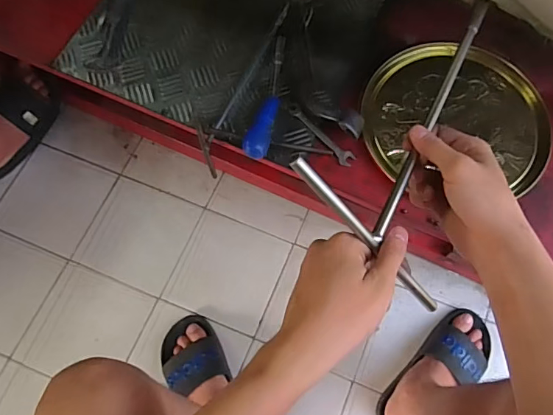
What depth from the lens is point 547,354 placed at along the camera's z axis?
0.977ft

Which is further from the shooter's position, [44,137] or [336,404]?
[44,137]

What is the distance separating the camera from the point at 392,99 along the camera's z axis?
64.7 centimetres

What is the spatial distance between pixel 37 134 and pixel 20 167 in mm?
79

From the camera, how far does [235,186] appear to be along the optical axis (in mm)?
962

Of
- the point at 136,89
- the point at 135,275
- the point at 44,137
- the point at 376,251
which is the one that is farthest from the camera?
the point at 44,137

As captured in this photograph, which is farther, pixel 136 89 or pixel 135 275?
pixel 135 275

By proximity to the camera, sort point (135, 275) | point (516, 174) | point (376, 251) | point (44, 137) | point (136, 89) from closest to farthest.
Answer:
point (376, 251)
point (516, 174)
point (136, 89)
point (135, 275)
point (44, 137)

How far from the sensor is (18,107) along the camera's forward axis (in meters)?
0.941

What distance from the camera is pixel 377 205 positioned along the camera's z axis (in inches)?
23.36

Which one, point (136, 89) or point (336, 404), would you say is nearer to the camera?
point (136, 89)

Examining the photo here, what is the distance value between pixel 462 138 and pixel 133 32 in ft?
1.734

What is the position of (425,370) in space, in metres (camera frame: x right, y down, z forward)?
(0.250, 0.271, 0.745)

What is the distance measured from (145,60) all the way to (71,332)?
1.728 feet

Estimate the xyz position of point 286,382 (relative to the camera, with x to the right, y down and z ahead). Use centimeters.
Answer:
(0.7, 11.1, 28.7)

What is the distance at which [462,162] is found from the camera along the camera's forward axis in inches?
13.55

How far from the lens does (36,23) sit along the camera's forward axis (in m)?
0.750

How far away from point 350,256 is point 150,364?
636 mm

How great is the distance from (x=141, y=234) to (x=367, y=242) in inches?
27.06

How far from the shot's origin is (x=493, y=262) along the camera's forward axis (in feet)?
1.098

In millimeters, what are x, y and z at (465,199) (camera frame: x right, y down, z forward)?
(147, -6, 347)

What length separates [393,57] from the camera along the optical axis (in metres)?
0.674

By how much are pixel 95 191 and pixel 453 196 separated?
814 mm
